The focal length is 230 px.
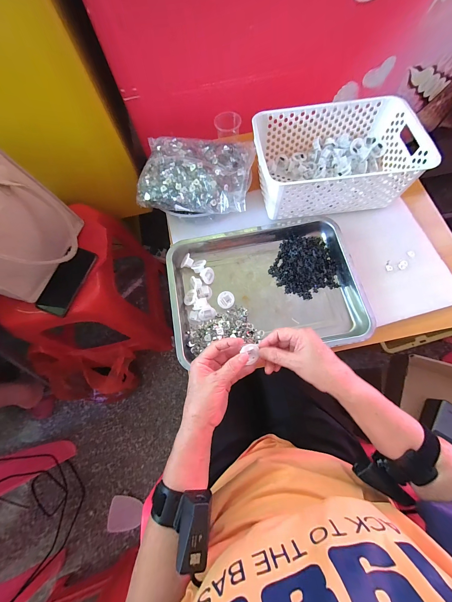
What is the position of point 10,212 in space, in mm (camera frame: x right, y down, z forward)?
(-407, -167, 435)

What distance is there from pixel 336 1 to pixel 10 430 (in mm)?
1900

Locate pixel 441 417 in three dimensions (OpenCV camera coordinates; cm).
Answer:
(49.8, 27.1, 53.2)

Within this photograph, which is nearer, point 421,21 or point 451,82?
point 421,21

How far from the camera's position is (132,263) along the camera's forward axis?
1215 millimetres

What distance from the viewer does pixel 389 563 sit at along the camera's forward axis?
8.04 inches

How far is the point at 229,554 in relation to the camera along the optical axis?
244 millimetres

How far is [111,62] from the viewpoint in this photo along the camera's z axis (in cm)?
47.2

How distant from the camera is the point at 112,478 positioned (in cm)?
90.8

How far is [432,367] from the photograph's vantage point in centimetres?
59.2

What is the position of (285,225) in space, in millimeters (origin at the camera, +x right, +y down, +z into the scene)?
(142, -180, 544)

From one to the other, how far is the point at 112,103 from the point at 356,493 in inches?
46.39

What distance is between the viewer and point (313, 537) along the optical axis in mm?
234

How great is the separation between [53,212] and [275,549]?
693 mm

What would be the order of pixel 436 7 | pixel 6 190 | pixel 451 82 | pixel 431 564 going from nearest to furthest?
pixel 431 564, pixel 6 190, pixel 436 7, pixel 451 82

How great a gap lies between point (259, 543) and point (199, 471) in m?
0.106

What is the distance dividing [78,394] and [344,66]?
144.8cm

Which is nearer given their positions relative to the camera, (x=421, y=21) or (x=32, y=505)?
(x=421, y=21)

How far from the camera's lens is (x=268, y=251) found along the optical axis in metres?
0.520

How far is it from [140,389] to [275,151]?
1.001 meters

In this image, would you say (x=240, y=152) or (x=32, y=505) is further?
(x=32, y=505)

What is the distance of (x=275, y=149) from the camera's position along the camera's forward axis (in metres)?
0.569

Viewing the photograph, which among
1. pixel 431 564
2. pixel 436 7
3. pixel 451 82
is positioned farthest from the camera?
pixel 451 82
